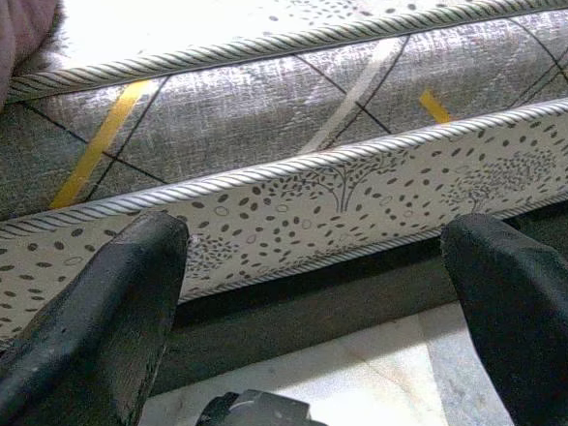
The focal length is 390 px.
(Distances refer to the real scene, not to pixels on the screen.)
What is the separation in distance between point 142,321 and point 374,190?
0.236m

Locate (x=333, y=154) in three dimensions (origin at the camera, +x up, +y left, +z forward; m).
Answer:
(0.036, -0.031, 0.246)

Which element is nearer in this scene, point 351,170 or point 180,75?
point 180,75

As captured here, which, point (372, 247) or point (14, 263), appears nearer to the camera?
point (14, 263)

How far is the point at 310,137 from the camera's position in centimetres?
23.8

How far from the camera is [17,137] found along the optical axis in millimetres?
196

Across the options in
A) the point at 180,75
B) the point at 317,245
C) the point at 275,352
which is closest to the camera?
the point at 180,75

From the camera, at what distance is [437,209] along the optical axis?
1.124 ft

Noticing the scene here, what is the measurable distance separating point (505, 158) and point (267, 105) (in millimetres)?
203

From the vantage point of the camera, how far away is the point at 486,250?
0.081 metres

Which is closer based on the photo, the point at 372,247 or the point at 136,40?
the point at 136,40

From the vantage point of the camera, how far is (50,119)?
197 millimetres

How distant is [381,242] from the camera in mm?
363

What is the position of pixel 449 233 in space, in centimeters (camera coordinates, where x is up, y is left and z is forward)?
(-0.5, -4.2, 9.9)

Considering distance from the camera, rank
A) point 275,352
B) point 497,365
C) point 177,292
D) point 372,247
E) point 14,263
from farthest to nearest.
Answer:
point 275,352
point 372,247
point 14,263
point 177,292
point 497,365

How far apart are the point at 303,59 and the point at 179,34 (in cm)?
7.2

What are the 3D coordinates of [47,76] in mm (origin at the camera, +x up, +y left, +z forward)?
(68, 118, 198)

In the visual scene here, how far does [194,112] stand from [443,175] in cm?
19.2

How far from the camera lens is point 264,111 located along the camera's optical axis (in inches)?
8.83

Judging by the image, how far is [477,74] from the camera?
0.811 feet

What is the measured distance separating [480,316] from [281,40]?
184mm

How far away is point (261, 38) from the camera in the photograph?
8.68 inches

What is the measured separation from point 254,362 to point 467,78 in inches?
16.75
